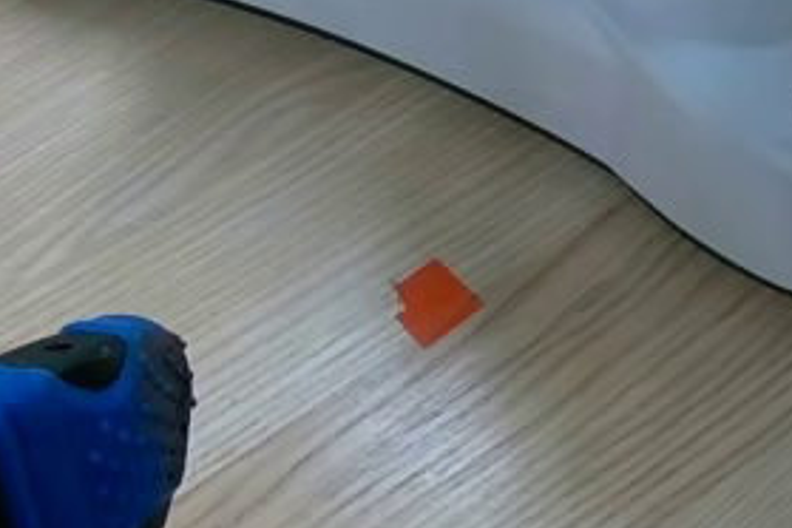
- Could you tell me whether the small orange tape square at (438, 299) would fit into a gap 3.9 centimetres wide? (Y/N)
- Y.
